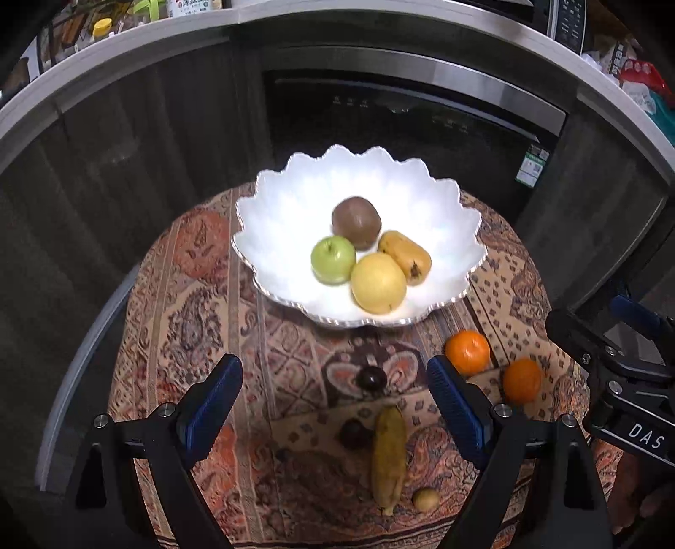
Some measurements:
I'd like to know which is nearer the camera: the yellow pear near (378, 283) or the long yellow fruit near (388, 457). -> long yellow fruit
How far off is the white scalloped bowl near (295, 186) from whoever took this picture? Use m. Digits only. -> 0.337
Check whether the distance from the camera to the yellow-orange fruit near (404, 255) exceeds 0.61m. Reply YES or NO. -> NO
How far is the yellow pear near (378, 283) to pixel (146, 208)? Use m. Digits only. -> 0.417
Can you tell how far pixel (145, 343) is from the camera? Use m. Digits only. -> 0.247
So which is further, the green apple near (333, 259) or the small yellowish fruit near (426, 499)? -> green apple
